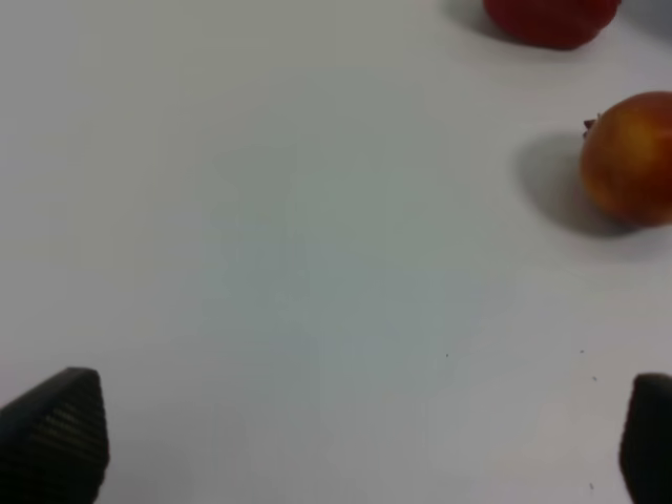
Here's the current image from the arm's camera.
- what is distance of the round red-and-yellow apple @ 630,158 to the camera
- ~36.9 cm
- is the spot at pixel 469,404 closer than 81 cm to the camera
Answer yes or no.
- yes
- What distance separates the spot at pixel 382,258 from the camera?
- ~39.5 cm
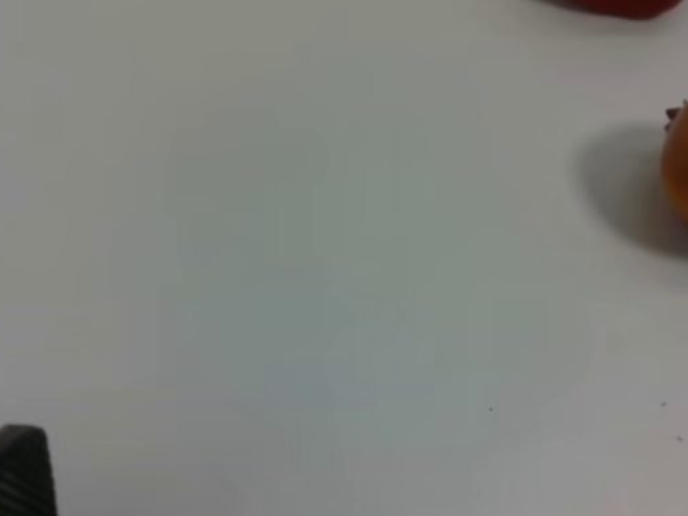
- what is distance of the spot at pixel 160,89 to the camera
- ~46.9 cm
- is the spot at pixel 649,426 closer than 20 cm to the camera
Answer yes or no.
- no
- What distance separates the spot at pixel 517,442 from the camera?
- ~34.9 cm
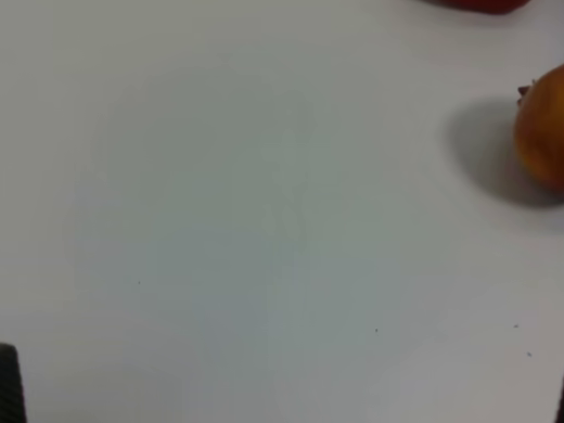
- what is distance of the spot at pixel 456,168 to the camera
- ~42.6 cm
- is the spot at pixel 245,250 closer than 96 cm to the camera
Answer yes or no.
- yes
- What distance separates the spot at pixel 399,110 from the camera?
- ~45.2 cm
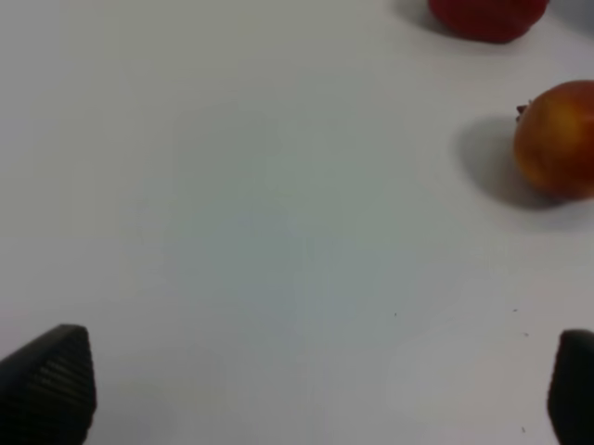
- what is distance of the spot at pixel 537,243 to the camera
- ~38.8 cm
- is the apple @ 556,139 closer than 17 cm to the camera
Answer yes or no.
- no
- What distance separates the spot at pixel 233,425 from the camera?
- ~32.1 cm
